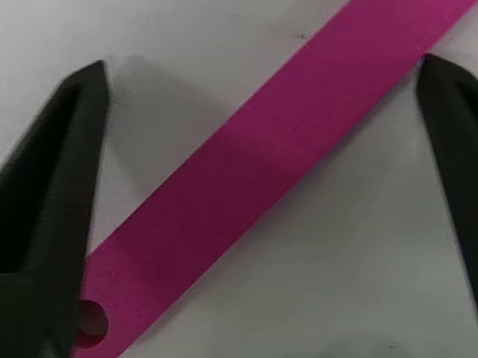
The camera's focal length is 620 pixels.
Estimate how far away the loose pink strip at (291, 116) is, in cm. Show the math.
Physical size ≈ 1.8 cm
Opposite edges: (261, 86), (328, 154)
Apparent size = sqrt((328 - 261)^2 + (154 - 86)^2) = 95 px
Depth = focal length * physical size / apparent size = 620 * 1.8 / 95 = 11.7 cm
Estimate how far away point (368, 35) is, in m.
0.117
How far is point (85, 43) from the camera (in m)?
0.127
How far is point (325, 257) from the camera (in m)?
0.122
